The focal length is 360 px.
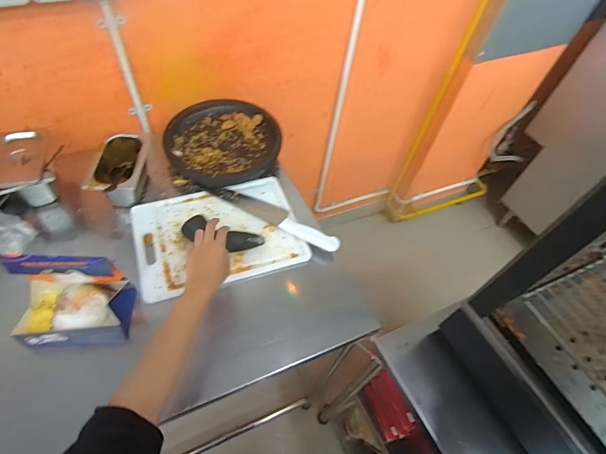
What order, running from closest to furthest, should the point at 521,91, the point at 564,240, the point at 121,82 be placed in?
the point at 564,240
the point at 121,82
the point at 521,91

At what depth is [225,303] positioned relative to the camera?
0.82 m

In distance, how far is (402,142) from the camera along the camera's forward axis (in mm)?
1500

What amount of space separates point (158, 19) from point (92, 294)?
1.996 ft

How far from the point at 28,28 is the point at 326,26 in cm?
72.1

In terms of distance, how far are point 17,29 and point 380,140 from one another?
117.5cm

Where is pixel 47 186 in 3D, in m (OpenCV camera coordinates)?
(-0.558, -0.089, 0.741)

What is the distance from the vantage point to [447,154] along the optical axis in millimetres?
1613

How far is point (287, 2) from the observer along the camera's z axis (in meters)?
0.92

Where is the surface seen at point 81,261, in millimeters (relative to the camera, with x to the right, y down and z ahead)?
(-355, 56, 550)

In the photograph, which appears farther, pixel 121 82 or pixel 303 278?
pixel 303 278

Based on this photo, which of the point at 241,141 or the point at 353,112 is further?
the point at 353,112

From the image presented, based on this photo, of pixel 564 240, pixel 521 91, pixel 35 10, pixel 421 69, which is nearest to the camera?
pixel 564 240

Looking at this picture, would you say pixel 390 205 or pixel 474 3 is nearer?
pixel 474 3

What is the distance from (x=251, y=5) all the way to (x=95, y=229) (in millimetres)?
652

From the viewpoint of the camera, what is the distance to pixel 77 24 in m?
0.73

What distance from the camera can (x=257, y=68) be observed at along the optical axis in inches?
39.83

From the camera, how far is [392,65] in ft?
3.96

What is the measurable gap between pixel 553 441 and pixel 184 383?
64.5cm

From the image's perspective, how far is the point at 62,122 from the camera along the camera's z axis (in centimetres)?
86.4

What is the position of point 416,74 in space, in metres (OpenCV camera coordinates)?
(0.380, -0.515, 1.259)

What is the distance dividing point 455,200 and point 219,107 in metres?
1.42

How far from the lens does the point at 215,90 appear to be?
1.00 metres
